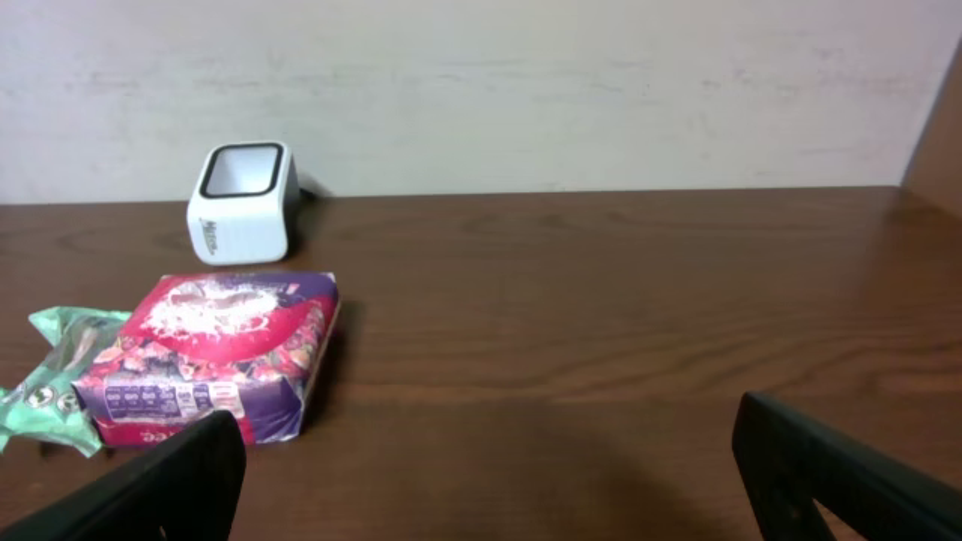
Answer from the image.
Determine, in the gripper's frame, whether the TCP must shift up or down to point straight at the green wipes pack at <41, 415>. down
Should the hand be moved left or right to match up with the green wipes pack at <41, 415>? left
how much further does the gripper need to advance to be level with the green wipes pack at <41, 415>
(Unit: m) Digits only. 0.139
